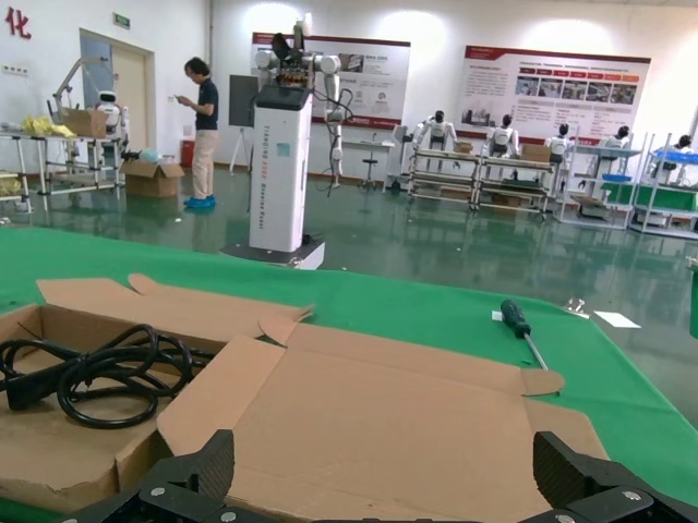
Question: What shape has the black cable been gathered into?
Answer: It is gathered into rounded loops.

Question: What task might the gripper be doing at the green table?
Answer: Possibly packing or unpacking a cable box

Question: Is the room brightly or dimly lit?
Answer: Brightly lit

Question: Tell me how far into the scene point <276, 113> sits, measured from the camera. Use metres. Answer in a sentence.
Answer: Its depth is about 2.43 metres.

